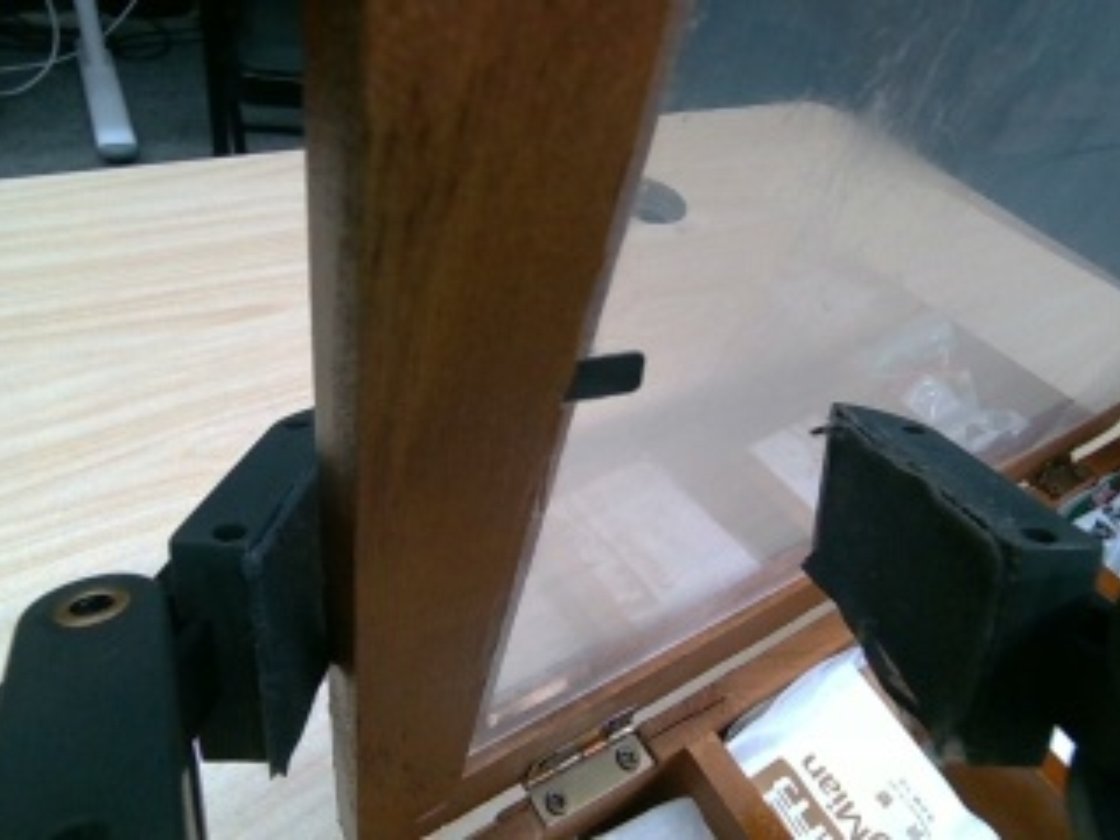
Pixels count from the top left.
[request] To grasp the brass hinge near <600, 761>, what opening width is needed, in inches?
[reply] Approximately 0.4 inches.
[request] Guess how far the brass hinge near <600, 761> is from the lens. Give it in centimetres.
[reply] Approximately 13.9 centimetres.
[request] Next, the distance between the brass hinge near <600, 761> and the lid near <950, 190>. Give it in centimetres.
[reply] Approximately 10.9 centimetres.
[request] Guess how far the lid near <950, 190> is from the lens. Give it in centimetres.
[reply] Approximately 8.6 centimetres.
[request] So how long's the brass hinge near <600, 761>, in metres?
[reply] Approximately 0.023 metres.
